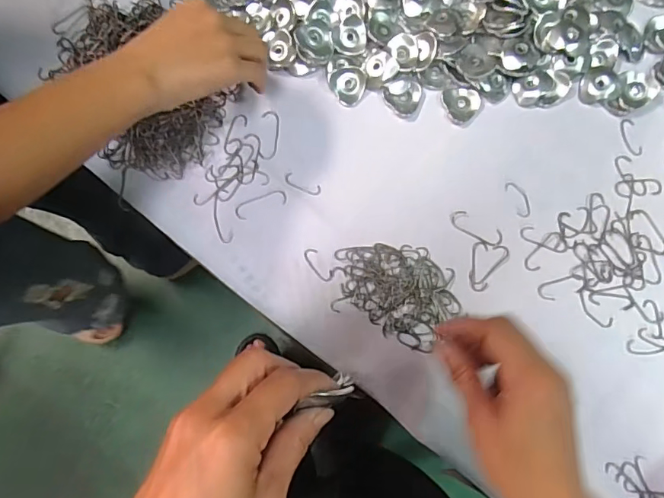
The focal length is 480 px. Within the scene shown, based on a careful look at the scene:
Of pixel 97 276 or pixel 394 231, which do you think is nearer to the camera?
pixel 394 231

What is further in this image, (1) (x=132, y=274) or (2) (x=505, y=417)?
(1) (x=132, y=274)

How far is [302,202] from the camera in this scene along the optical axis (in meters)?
0.45

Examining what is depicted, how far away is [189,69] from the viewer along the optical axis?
352 millimetres

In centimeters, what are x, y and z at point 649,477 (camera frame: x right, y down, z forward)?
(26.7, 19.2, 40.7)

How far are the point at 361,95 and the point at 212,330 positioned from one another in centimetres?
96.1

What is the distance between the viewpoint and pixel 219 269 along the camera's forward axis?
1.411ft

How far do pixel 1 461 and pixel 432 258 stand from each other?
55.96 inches

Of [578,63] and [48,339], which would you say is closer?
[578,63]

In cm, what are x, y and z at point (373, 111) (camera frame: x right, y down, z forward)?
(4.0, -13.1, 46.2)

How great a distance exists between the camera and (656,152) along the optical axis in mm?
451

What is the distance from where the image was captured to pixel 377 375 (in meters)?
0.42

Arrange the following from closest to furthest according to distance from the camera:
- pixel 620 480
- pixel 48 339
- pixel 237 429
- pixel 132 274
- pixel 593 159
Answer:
pixel 237 429 < pixel 620 480 < pixel 593 159 < pixel 132 274 < pixel 48 339

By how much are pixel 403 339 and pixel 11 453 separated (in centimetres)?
136.6

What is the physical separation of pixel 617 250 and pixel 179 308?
1.05 metres

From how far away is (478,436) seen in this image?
0.28 metres

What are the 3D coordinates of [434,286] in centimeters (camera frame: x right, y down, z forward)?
(9.1, 3.4, 43.2)

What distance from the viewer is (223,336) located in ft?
4.23

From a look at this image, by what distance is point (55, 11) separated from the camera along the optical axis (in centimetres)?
48.6

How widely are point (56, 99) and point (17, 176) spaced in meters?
0.05

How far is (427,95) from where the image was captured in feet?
1.51

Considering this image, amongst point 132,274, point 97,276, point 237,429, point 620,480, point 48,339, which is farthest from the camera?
point 48,339

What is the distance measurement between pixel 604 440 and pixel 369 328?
0.721ft
